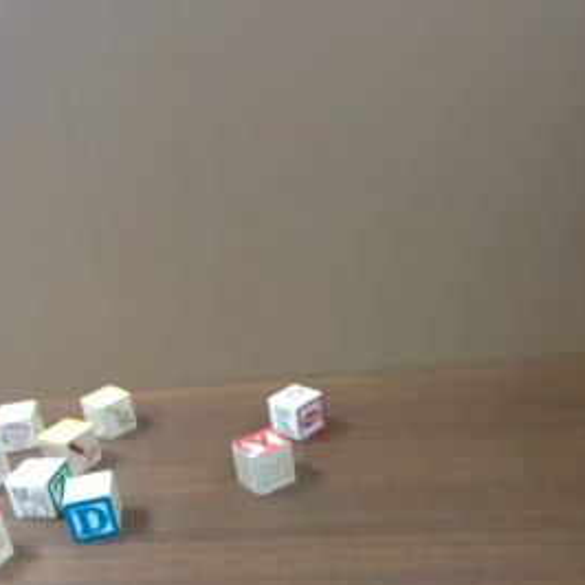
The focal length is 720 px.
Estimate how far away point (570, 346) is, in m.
0.618
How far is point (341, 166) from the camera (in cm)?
56.0
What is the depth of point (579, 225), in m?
0.572
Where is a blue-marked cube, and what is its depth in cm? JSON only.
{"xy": [93, 495], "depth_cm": 43.7}
